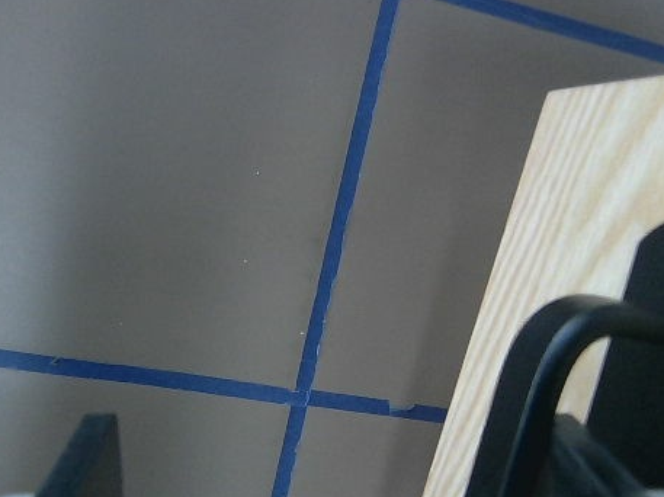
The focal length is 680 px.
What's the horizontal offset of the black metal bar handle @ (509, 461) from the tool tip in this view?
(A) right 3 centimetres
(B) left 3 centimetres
A

